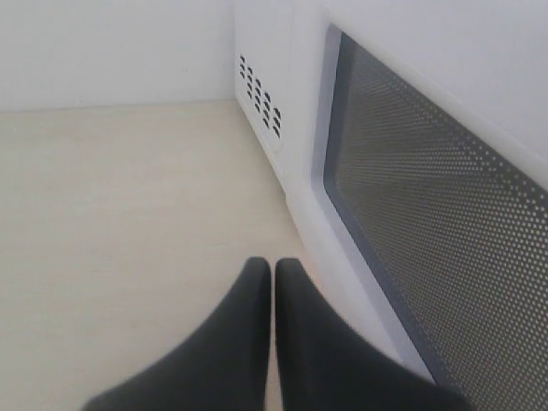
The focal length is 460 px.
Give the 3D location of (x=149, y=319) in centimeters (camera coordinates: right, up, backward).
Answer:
(-8.9, -8.1, -33.3)

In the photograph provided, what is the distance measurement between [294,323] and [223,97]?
1.940 ft

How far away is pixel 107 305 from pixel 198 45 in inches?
14.72

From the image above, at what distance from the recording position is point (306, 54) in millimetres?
338

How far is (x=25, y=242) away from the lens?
1.297 feet

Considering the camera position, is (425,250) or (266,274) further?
(425,250)

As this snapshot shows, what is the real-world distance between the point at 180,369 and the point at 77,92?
598 millimetres

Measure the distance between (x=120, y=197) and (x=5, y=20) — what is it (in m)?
0.26

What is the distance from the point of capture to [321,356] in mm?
69

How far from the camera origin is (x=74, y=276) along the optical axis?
365mm

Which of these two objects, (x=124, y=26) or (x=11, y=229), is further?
(x=124, y=26)

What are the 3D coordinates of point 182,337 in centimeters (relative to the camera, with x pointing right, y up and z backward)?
(-6.3, -9.1, -32.2)

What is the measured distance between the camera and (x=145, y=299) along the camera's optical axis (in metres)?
0.35

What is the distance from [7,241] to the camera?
1.297 ft

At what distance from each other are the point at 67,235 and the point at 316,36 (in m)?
0.27

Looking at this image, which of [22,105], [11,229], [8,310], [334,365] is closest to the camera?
[334,365]

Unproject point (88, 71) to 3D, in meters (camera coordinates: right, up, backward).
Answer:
(-0.232, 0.168, -0.575)

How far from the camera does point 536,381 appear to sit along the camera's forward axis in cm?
17.5

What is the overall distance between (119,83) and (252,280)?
0.56m

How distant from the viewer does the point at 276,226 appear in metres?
0.43

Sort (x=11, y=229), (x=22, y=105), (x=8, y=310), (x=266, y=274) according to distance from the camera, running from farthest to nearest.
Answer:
(x=22, y=105) → (x=11, y=229) → (x=8, y=310) → (x=266, y=274)

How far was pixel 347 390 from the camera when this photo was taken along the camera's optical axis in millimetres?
58

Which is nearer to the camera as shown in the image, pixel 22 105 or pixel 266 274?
pixel 266 274
